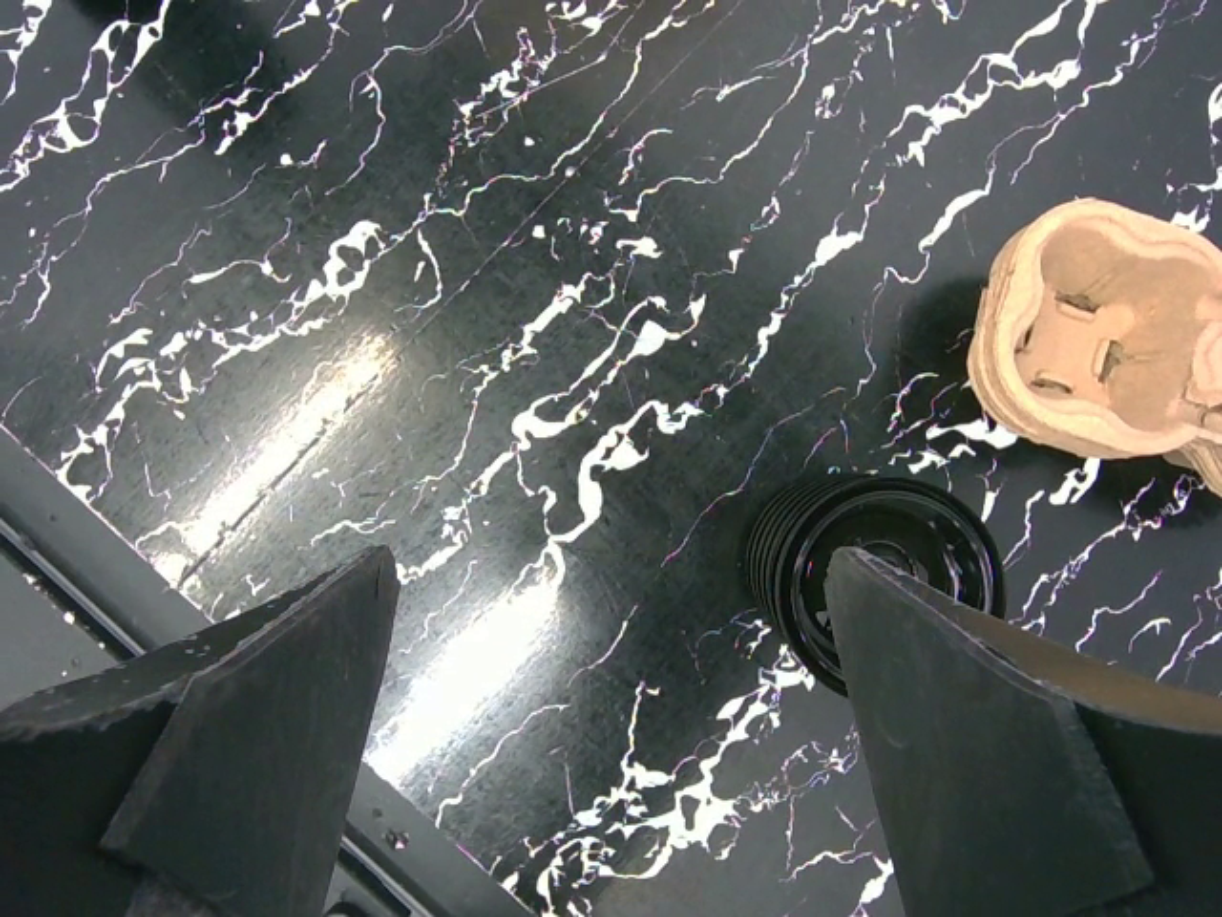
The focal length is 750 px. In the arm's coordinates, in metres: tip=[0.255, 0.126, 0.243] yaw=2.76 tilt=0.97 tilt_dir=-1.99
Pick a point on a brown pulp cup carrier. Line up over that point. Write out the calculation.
Brown pulp cup carrier: pixel (1096, 344)
Going straight down, the gripper lands at: (594, 552)
Gap right in the image ≈ 0.250 m
Gap up in the image ≈ 0.099 m
Image right, in the arm's axes = (cos(yaw), sin(yaw)) = (cos(2.76), sin(2.76)) = (-0.928, 0.372)
Image up, in the arm's axes = (-sin(yaw), cos(yaw)) = (-0.372, -0.928)
Move = gap right × image right + gap up × image up = 0.250 × (-0.928, 0.372) + 0.099 × (-0.372, -0.928) = (-0.269, 0.001) m
New position = tip + move = (0.255, 0.126) + (-0.269, 0.001) = (-0.014, 0.127) m
Length of the move = √((-0.269)² + 0.001²) = 0.269 m
Lined up before the move (within 0.02 m)? 0.269 ≥ 0.02, so no
